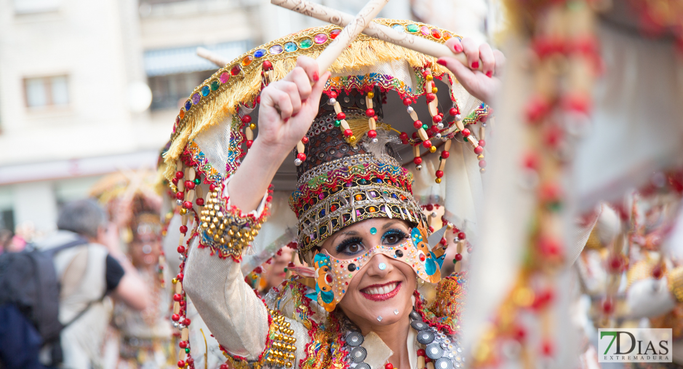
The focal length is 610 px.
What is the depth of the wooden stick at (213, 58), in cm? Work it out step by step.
Edge pixels: (196, 49), (226, 64)
True size ≈ 14.5 cm
Size in the image = √((226 − 196)² + (64 − 49)²) = 34 px
Depth = focal length × true size ÷ size in the image = 610 × 14.5 ÷ 34 = 260.1 cm
